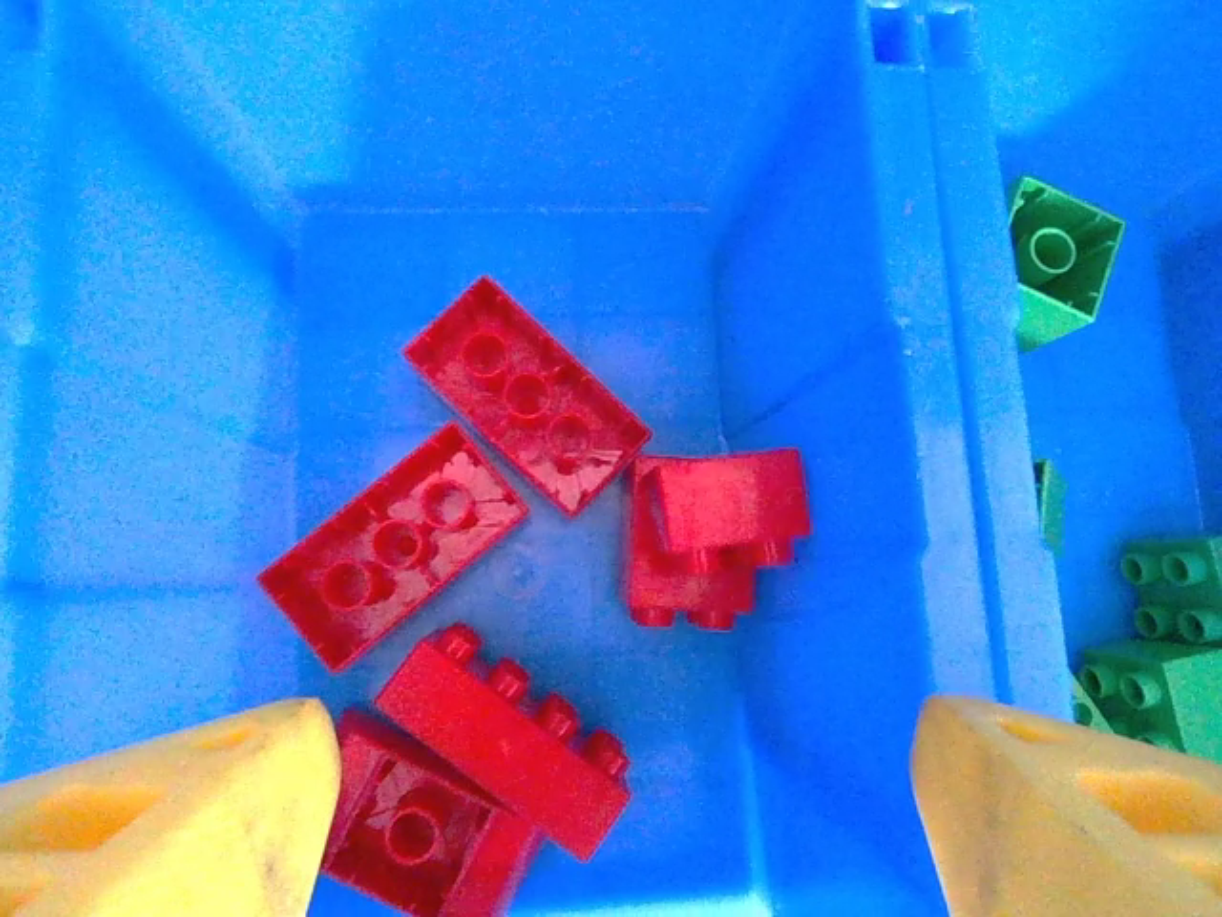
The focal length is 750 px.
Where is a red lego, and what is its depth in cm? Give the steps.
Position in the image: (526, 394)
Opposite edges: (443, 315), (613, 477)
Size in the image = √((613 − 443)² + (477 − 315)²) = 235 px
Physical size ≈ 6.4 cm
Distance = focal length × physical size / size in the image = 750 × 6.4 / 235 = 20.4 cm
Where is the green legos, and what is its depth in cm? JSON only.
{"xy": [1156, 671], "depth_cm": 19.9}
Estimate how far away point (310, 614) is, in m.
0.189
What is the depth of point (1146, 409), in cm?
23.9
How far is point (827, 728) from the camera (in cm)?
15.3
